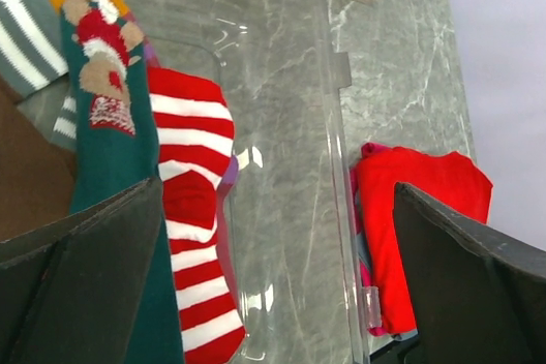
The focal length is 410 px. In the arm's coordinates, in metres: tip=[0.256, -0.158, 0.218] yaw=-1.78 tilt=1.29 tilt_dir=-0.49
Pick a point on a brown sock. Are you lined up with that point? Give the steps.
Brown sock: at (18, 179)
Spot straight below the gripper: (88, 223)
Error right in the image ≈ -0.052 m
Error up in the image ≈ 0.022 m
Image right, in the arm's axes = (cos(yaw), sin(yaw)) = (cos(-1.78), sin(-1.78)) = (-0.208, -0.978)
Image up, in the arm's axes = (-sin(yaw), cos(yaw)) = (0.978, -0.208)
Move = error right · image right + error up · image up = -0.052 · (-0.208, -0.978) + 0.022 · (0.978, -0.208) = (0.032, 0.046) m
New position = tip + move = (0.256, -0.158) + (0.032, 0.046) = (0.288, -0.112) m
Length of the move = √(0.032² + 0.046²) = 0.056 m
Lined up (within 0.02 m)? 0.056 ≥ 0.02, so no
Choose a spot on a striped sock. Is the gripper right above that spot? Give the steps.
Striped sock: at (189, 110)
Spot straight below the gripper: (88, 223)
Error right in the image ≈ 0.052 m
Error up in the image ≈ 0.093 m
Image right, in the arm's axes = (cos(yaw), sin(yaw)) = (cos(-1.78), sin(-1.78)) = (-0.208, -0.978)
Image up, in the arm's axes = (-sin(yaw), cos(yaw)) = (0.978, -0.208)
Move = error right · image right + error up · image up = 0.052 · (-0.208, -0.978) + 0.093 · (0.978, -0.208) = (0.080, -0.070) m
New position = tip + move = (0.256, -0.158) + (0.080, -0.070) = (0.336, -0.228) m
Length of the move = √(0.080² + (-0.070)²) = 0.106 m
Lined up (within 0.02 m)? 0.106 ≥ 0.02, so no
